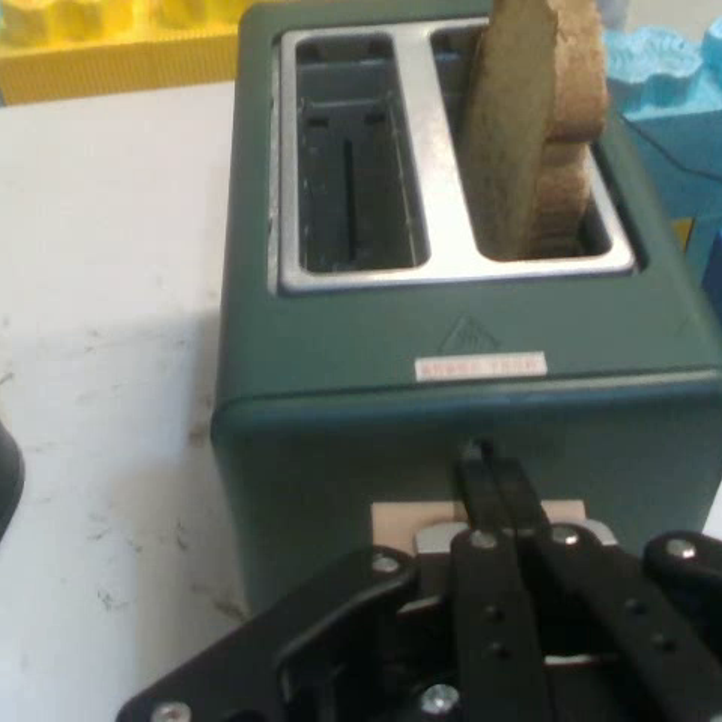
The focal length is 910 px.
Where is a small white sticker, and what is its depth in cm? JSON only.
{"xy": [483, 364], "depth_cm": 21.3}
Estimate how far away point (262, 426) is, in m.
0.210
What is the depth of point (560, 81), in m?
0.240
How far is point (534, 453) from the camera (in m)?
0.217
